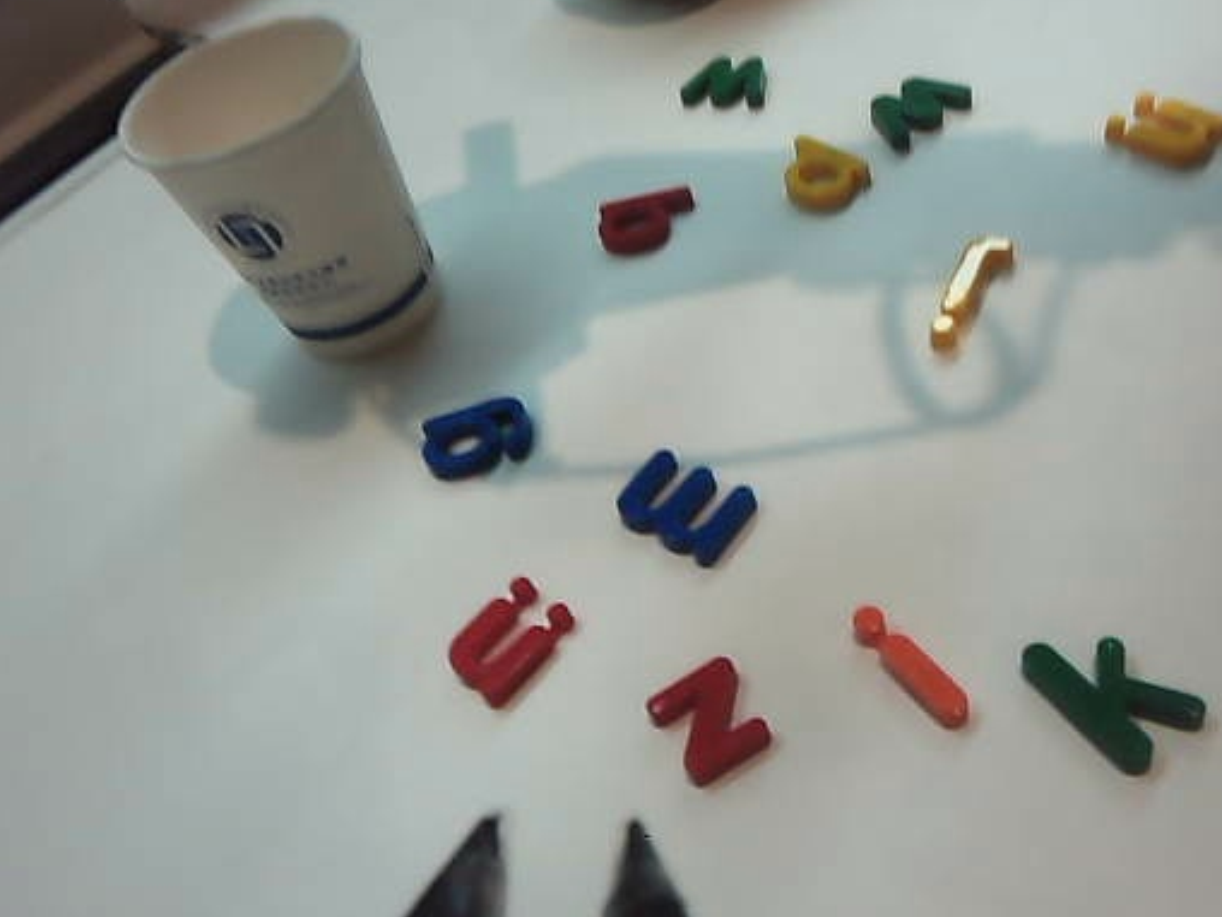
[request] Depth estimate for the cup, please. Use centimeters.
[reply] 30.0 centimetres, roughly.
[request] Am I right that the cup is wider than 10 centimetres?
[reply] no
